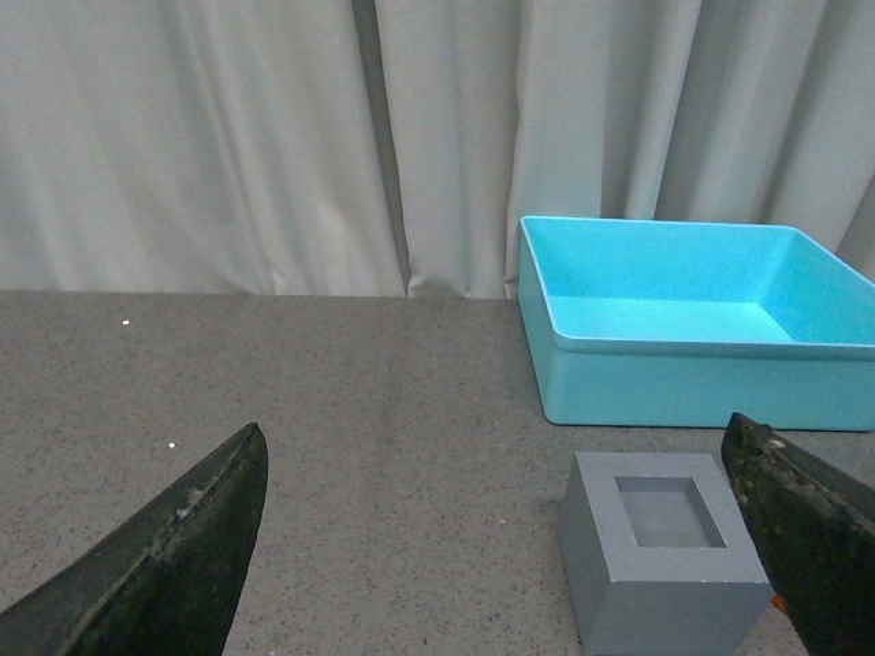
For a student exercise: find the displacement, in the gripper frame, from the fingertips to the gray cube. (Unit: cm) A rough figure will do. Return JSON. Count right and down and forward as positive.
Answer: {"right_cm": 11, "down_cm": 18, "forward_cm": 10}
